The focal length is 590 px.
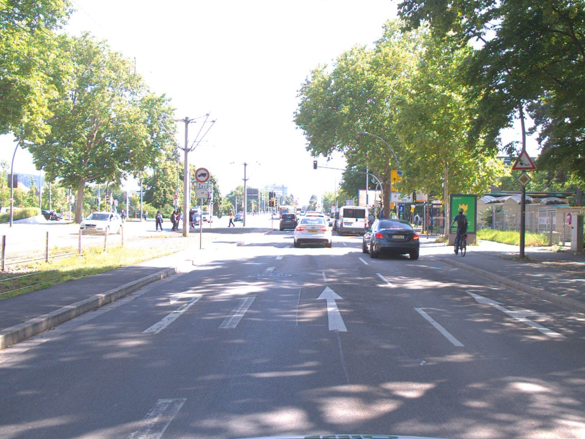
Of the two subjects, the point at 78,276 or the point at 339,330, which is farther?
the point at 78,276

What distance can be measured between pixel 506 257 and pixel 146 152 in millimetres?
47023

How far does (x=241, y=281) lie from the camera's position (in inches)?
532

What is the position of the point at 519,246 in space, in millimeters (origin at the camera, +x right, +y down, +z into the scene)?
(10610, 1213, 27174)

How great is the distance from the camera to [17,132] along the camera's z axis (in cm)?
3703

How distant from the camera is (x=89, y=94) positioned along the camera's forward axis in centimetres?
6204

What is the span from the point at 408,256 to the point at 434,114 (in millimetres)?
14619

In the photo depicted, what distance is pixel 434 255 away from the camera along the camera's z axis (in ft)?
76.7

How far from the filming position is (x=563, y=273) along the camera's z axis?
15.0m

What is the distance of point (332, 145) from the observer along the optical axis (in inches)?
2177

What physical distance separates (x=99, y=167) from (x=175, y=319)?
54524mm

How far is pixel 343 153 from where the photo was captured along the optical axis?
53.7m

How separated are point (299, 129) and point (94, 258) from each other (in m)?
41.2

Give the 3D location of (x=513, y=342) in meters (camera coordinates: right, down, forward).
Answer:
(2.76, 1.47, 7.27)

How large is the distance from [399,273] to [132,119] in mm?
48103

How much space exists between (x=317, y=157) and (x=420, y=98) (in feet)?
94.3

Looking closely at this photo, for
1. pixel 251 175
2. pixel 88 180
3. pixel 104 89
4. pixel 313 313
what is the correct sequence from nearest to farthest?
pixel 313 313 < pixel 104 89 < pixel 88 180 < pixel 251 175

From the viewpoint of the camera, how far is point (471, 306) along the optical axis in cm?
1019

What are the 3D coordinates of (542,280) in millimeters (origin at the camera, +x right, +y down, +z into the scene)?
(5816, 1346, 13515)

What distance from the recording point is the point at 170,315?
9216 millimetres

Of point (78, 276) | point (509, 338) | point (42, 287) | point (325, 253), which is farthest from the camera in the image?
point (325, 253)

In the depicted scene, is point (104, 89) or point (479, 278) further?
point (104, 89)
